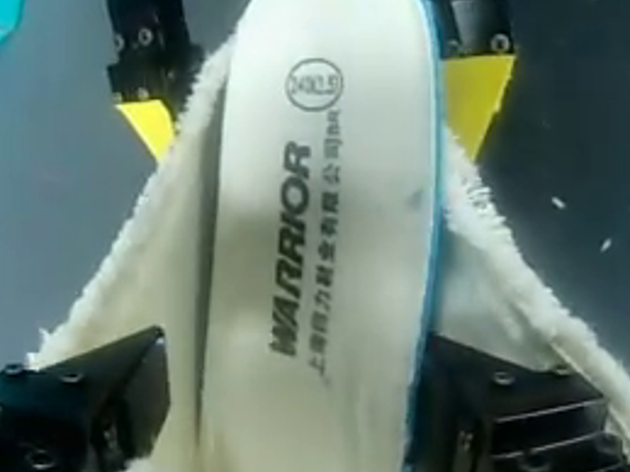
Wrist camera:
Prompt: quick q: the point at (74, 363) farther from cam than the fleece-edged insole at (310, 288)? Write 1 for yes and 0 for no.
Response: 0

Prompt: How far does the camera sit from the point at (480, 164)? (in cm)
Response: The camera is 14.8 cm from the point at (480, 164).

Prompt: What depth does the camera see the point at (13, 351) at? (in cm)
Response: 23.0 cm.

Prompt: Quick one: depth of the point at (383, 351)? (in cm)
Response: 10.7 cm, roughly.

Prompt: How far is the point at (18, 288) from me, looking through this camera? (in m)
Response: Somewhere near 0.231 m.

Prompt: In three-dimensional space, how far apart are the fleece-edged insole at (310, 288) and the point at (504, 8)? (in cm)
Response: Approximately 7.5 cm.

